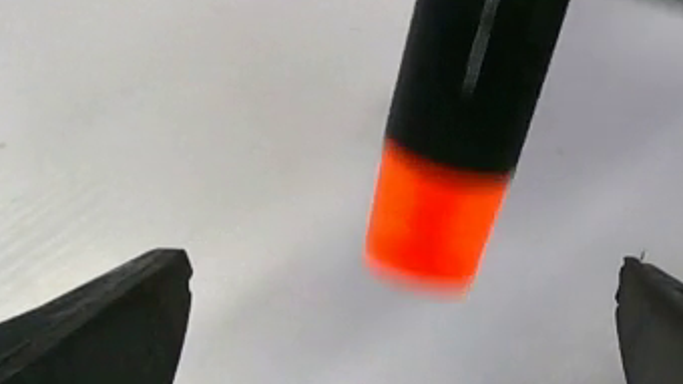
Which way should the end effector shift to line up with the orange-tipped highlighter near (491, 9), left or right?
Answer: right
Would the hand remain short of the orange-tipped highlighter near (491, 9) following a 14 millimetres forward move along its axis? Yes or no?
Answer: Yes
